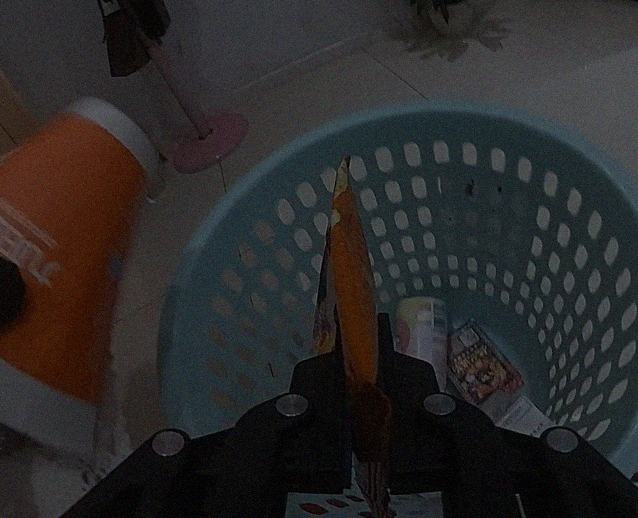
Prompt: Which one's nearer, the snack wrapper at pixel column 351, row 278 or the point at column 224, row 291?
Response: The snack wrapper at pixel column 351, row 278

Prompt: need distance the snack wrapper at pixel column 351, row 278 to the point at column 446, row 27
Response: Approx. 1.775 m

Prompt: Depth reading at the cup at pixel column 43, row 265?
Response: Approx. 0.102 m

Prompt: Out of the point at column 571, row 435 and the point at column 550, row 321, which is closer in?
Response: The point at column 571, row 435

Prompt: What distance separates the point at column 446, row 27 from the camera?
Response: Approx. 1.449 m

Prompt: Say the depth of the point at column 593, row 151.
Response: Approx. 0.173 m

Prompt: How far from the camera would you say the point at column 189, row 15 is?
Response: Approx. 1.371 m

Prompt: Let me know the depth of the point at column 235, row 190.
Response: Approx. 0.255 m

